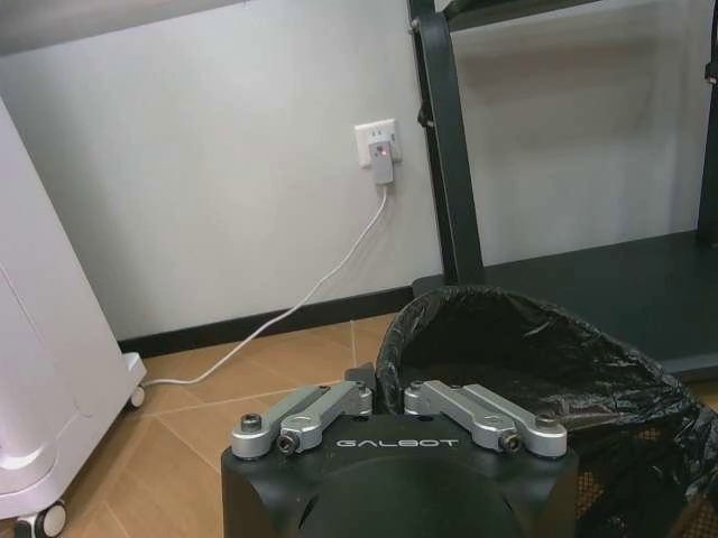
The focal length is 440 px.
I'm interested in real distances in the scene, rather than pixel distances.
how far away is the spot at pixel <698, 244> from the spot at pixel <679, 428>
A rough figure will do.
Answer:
Measured point to point, the spot at pixel <679, 428> and the spot at pixel <698, 244> are 32 inches apart.
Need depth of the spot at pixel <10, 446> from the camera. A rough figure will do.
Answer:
In camera coordinates, the spot at pixel <10, 446> has a depth of 23 inches.
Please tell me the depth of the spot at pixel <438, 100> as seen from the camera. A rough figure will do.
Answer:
The spot at pixel <438, 100> has a depth from the camera of 25 inches.
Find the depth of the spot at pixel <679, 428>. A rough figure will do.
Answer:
In this image, the depth of the spot at pixel <679, 428> is roughly 10 inches.
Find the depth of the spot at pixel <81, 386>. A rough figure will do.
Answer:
From where the picture was taken, the spot at pixel <81, 386> is about 28 inches away.
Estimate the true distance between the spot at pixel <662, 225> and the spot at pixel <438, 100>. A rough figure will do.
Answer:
A straight line from the spot at pixel <662, 225> to the spot at pixel <438, 100> would be 27 inches long.
